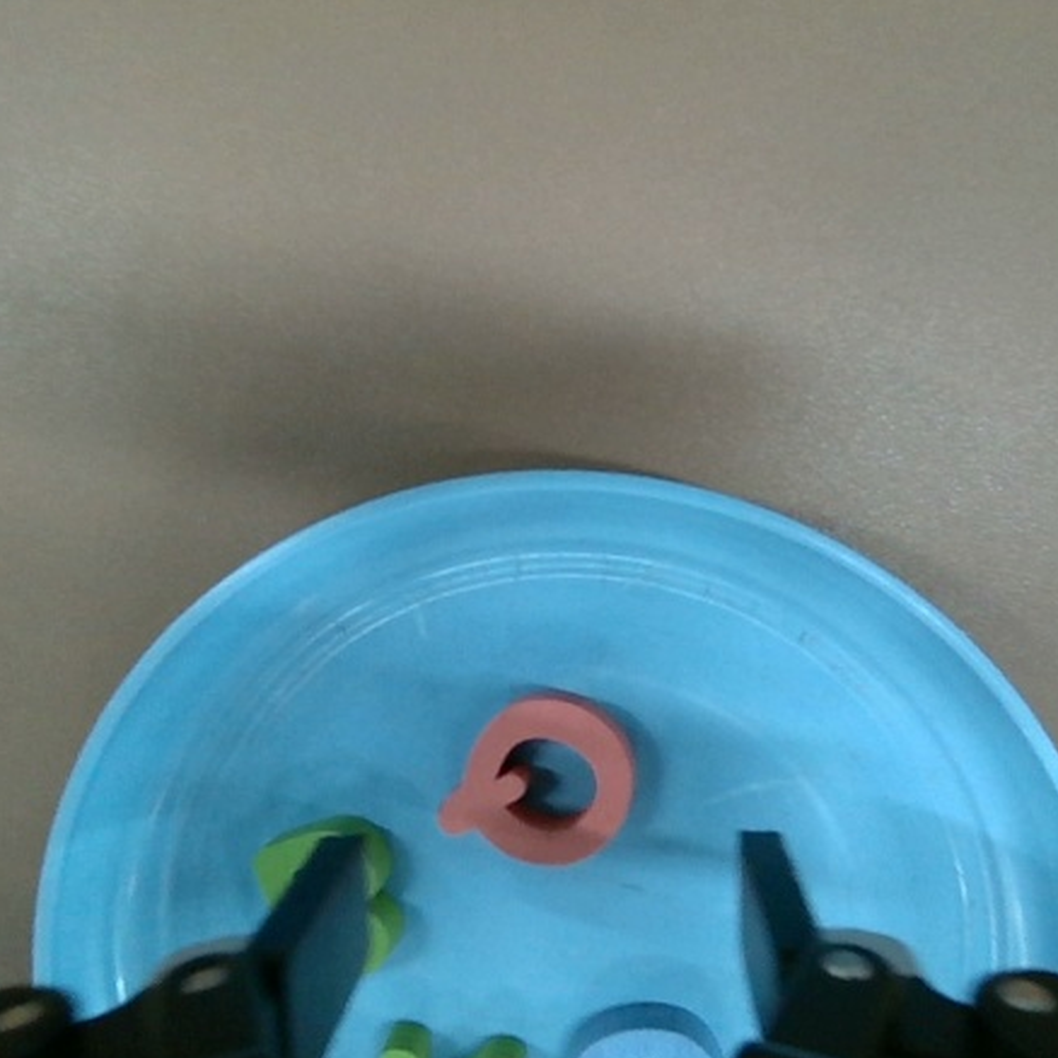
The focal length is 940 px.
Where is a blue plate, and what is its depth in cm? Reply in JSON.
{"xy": [791, 692], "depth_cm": 17.4}
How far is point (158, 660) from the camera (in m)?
0.16
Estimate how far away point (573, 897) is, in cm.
18.6
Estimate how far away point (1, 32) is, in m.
0.18
